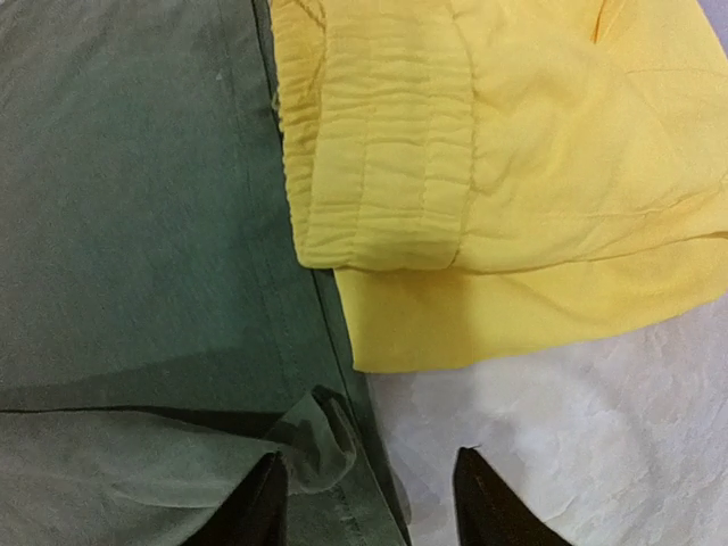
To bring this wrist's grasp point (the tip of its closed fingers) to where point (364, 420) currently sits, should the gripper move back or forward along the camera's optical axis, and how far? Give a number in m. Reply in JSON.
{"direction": "forward", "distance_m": 0.057}

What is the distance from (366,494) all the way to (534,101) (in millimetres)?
167

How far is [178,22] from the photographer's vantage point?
0.492 ft

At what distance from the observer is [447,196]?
0.113m

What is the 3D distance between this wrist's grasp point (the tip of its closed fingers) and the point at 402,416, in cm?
6.1

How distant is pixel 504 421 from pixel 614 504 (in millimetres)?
103

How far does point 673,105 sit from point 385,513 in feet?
0.756

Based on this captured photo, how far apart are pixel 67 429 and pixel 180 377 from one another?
0.075 meters

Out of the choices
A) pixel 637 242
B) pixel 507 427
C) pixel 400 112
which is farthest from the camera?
pixel 507 427

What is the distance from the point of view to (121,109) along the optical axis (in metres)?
0.146

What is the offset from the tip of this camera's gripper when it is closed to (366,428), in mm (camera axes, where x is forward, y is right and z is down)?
(57, -1, 11)

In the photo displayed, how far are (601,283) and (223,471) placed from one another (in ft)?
0.596

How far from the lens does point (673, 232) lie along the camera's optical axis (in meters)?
0.131

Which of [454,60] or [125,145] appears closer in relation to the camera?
[454,60]

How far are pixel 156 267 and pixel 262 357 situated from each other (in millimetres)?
58

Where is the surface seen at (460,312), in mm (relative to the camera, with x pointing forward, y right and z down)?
(137, 34, 15)

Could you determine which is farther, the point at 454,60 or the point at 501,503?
the point at 454,60

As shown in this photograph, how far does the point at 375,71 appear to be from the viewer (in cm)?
10.6

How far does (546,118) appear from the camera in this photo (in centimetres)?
11.6

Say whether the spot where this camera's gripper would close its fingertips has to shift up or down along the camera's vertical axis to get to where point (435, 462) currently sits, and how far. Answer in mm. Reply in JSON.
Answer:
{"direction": "down", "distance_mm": 30}

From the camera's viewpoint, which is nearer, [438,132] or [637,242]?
[438,132]

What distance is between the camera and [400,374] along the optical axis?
153 mm

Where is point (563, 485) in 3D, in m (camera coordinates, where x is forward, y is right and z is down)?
(0.158, 0.100, 0.108)

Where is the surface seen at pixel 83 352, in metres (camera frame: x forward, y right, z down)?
(0.141, -0.128, 0.036)

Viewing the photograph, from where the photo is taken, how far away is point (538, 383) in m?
0.158

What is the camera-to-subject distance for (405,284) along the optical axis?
0.441ft

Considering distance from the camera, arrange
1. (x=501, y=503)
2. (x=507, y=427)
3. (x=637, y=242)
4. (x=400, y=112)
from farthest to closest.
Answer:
(x=507, y=427) > (x=637, y=242) > (x=400, y=112) > (x=501, y=503)
